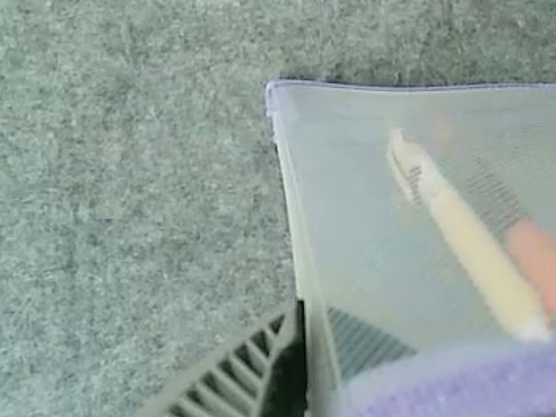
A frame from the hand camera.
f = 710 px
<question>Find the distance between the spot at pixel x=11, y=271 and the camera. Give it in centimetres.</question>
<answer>About 28.5 centimetres from the camera.</answer>
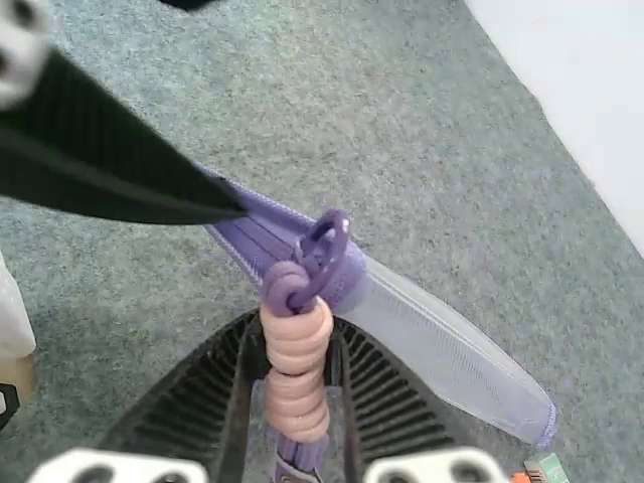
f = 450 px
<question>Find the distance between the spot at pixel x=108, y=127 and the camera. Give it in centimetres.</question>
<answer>About 8.8 centimetres from the camera.</answer>
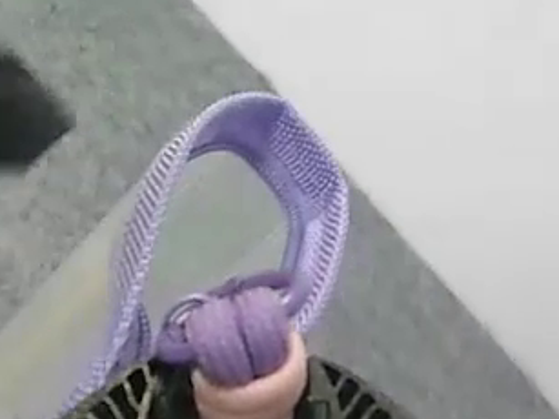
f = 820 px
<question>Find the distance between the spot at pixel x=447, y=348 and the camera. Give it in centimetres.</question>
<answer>About 45.7 centimetres from the camera.</answer>
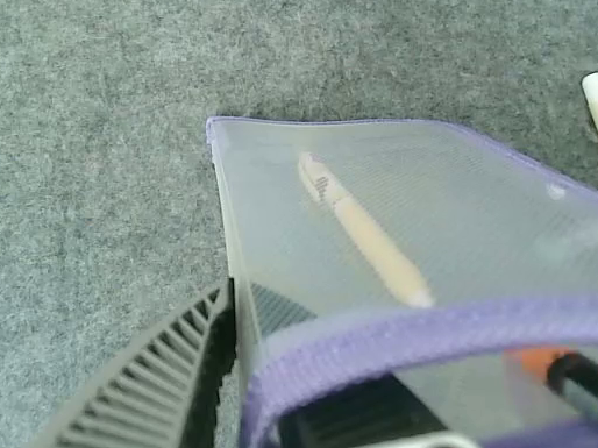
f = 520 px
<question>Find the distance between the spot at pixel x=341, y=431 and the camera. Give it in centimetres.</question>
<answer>About 8.3 centimetres from the camera.</answer>
